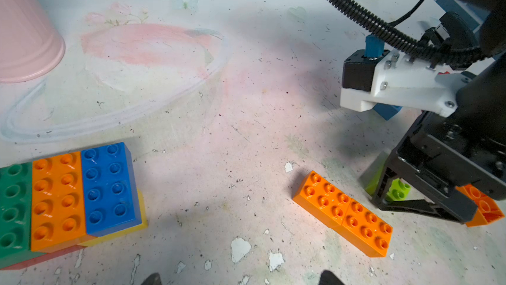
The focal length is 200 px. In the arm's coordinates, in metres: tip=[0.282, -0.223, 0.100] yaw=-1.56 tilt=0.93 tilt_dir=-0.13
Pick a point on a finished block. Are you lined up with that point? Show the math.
Finished block: at (57, 204)
Going straight down, the gripper lands at: (221, 269)
Offset right in the picture ≈ -0.123 m
Offset up in the picture ≈ 0.040 m
Picture right, in the arm's axes = (cos(yaw), sin(yaw)) = (cos(-1.56), sin(-1.56)) = (0.011, -1.000)
Picture up, in the arm's axes = (-sin(yaw), cos(yaw)) = (1.000, 0.011)
Move = offset right · picture right + offset up · picture up = -0.123 · (0.011, -1.000) + 0.040 · (1.000, 0.011) = (0.039, 0.123) m
Target = tip + move = (0.282, -0.223) + (0.039, 0.123) = (0.321, -0.100) m
Distance to move = √(0.039² + 0.123²) = 0.129 m
Lined up (within 0.02 m)? 0.129 ≥ 0.02, so no
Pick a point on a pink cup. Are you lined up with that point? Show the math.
Pink cup: at (14, 45)
Going straight down, the gripper lands at: (221, 269)
Offset right in the picture ≈ -0.212 m
Offset up in the picture ≈ 0.183 m
Picture right, in the arm's axes = (cos(yaw), sin(yaw)) = (cos(-1.56), sin(-1.56)) = (0.011, -1.000)
Picture up, in the arm's axes = (-sin(yaw), cos(yaw)) = (1.000, 0.011)
Move = offset right · picture right + offset up · picture up = -0.212 · (0.011, -1.000) + 0.183 · (1.000, 0.011) = (0.181, 0.214) m
Target = tip + move = (0.282, -0.223) + (0.181, 0.214) = (0.463, -0.009) m
Distance to move = √(0.181² + 0.214²) = 0.280 m
Lined up (within 0.02 m)? 0.280 ≥ 0.02, so no
